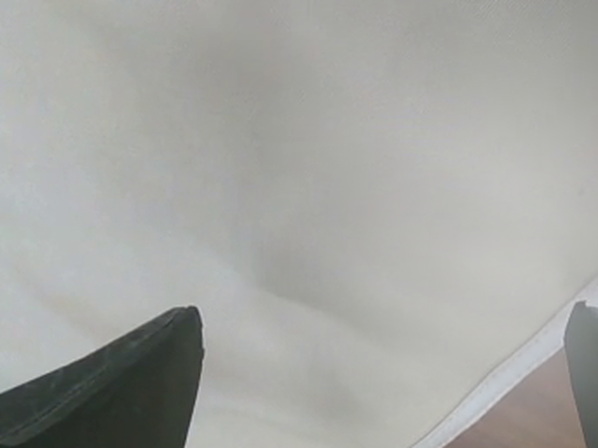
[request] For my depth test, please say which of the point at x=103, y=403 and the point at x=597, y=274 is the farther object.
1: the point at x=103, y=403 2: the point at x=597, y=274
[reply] 2: the point at x=597, y=274
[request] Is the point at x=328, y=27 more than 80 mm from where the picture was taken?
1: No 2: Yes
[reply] 2: Yes
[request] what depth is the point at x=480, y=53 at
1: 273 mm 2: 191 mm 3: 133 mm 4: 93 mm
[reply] 3: 133 mm
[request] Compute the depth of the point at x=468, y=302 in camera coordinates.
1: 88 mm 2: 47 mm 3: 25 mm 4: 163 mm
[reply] 4: 163 mm
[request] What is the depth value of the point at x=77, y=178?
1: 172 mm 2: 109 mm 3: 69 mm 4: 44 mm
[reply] 1: 172 mm
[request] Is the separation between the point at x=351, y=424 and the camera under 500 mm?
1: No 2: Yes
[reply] 2: Yes
